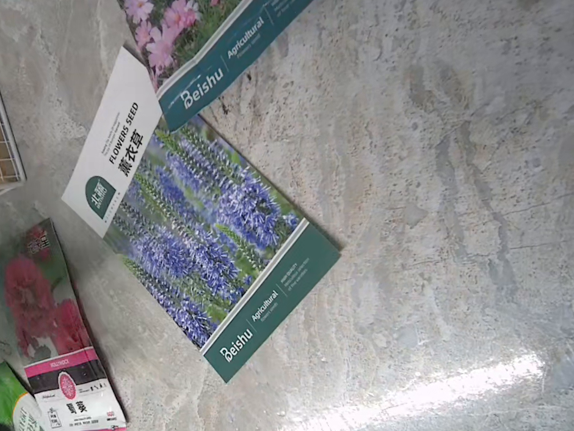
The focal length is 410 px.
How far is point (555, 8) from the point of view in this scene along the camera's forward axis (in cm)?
18.6

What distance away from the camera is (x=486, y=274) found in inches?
8.05

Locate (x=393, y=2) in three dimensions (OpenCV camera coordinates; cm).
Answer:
(4.2, -8.3, 20.1)

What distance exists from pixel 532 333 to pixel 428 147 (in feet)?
0.288

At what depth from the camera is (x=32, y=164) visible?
292mm

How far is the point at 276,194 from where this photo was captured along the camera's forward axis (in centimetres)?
22.8

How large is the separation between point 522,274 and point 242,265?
13.1cm

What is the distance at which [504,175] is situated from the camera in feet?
0.649

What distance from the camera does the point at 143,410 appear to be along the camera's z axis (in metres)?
0.294

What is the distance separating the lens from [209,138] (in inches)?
9.36

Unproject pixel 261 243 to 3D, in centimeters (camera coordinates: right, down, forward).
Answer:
(-1.6, 1.5, 23.6)

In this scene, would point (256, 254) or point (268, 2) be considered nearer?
point (268, 2)

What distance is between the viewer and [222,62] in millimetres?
224

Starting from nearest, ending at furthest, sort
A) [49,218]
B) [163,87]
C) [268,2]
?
[268,2]
[163,87]
[49,218]

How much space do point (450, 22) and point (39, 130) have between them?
26.1 centimetres

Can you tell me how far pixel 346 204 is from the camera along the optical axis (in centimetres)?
22.0

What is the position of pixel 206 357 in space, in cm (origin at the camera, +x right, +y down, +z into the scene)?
(-5.3, 8.8, 26.0)

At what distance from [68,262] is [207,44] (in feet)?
0.615

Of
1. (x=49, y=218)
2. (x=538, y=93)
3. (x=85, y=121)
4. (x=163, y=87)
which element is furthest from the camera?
(x=49, y=218)

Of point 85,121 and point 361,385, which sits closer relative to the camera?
point 361,385

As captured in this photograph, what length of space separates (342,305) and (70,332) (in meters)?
0.226

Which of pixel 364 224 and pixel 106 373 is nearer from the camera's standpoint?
pixel 364 224
